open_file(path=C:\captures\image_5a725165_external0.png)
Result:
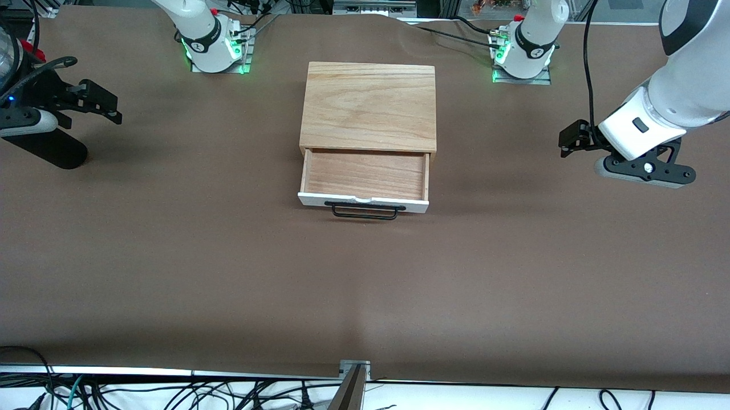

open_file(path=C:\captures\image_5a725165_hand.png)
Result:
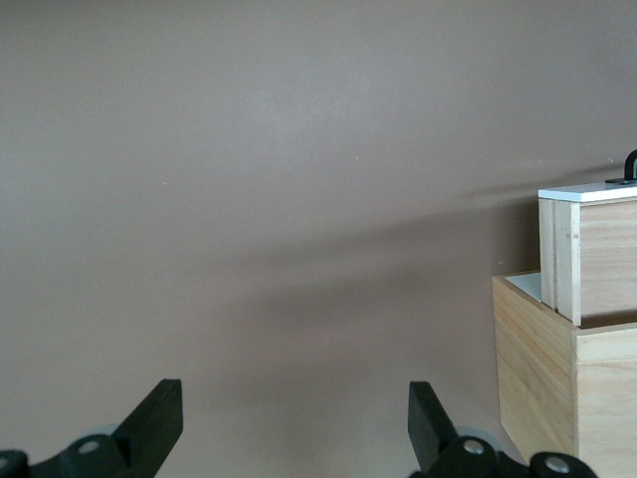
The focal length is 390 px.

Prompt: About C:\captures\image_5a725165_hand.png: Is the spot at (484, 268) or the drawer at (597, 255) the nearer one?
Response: the drawer at (597, 255)

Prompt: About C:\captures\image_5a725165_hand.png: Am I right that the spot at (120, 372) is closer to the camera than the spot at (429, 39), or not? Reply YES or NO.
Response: NO

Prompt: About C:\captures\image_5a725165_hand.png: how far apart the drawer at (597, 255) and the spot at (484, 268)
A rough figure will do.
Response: 18 cm

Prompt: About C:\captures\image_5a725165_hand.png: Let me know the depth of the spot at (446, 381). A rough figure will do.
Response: 62 cm

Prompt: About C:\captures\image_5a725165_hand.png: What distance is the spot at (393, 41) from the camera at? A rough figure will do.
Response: 52 cm

